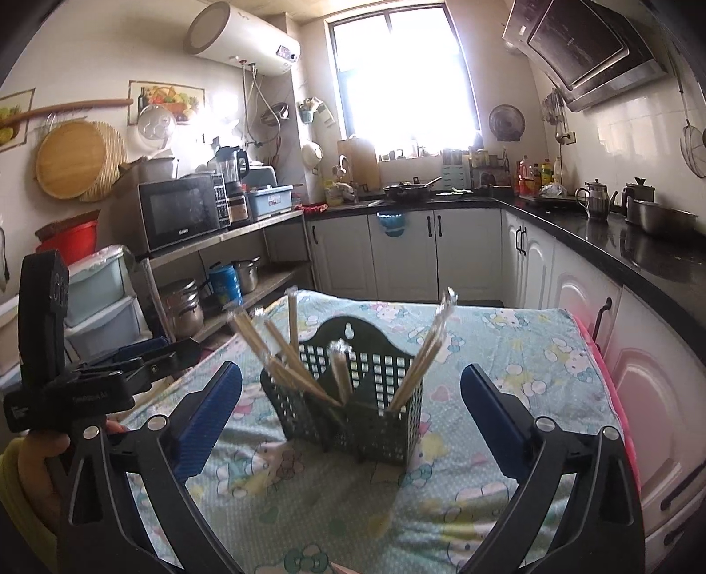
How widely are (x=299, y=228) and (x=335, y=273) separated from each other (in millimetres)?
396

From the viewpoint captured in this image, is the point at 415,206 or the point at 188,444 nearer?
the point at 188,444

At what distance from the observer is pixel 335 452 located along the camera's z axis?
296 mm

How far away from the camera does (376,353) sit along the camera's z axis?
0.987 feet

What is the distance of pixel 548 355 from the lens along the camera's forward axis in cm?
38.5

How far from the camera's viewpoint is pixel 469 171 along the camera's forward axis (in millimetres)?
1777

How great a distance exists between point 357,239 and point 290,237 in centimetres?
48.5

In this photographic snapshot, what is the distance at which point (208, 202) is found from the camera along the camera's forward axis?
1.036 meters

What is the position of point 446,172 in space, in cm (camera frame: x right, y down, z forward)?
(71.1, -87.2, 185.9)

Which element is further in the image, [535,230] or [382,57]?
[382,57]

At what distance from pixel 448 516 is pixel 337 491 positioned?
0.412ft

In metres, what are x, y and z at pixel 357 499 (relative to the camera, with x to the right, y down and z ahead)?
(0.006, 0.229, 0.228)

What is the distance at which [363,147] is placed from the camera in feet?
6.499

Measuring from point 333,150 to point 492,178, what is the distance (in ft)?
4.161

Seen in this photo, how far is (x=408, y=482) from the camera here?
23.9 cm

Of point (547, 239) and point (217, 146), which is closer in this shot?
point (547, 239)

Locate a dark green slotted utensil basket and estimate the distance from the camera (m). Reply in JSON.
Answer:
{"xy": [354, 417], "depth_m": 0.252}

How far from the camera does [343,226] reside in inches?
67.81
